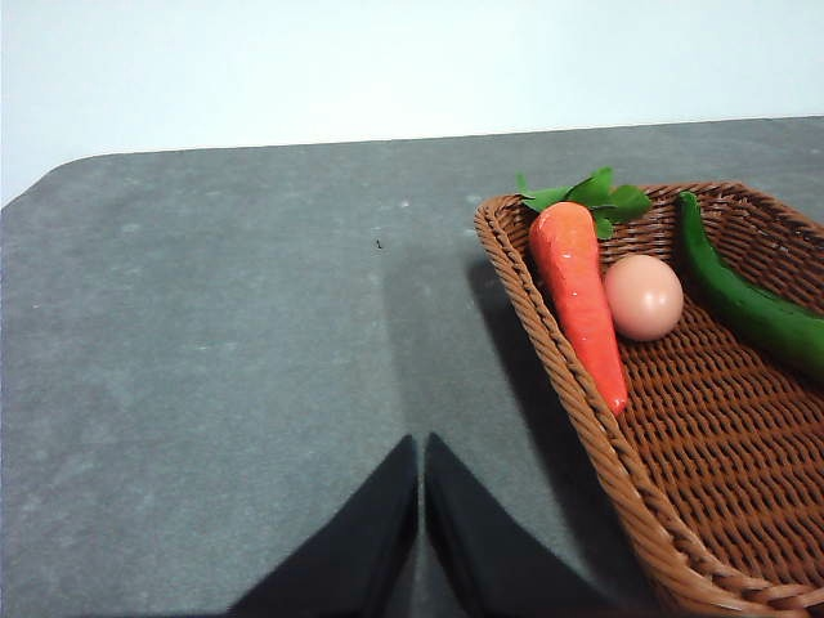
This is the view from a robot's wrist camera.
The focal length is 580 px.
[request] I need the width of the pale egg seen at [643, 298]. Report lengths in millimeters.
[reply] 42 mm.
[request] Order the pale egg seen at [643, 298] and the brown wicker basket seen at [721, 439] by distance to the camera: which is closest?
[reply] The brown wicker basket.
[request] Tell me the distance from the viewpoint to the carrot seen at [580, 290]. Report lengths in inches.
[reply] 12.5 in.
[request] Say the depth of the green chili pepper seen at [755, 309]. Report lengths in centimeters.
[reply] 32.0 cm.
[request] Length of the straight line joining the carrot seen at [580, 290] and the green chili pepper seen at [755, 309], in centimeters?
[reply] 9.6 cm.
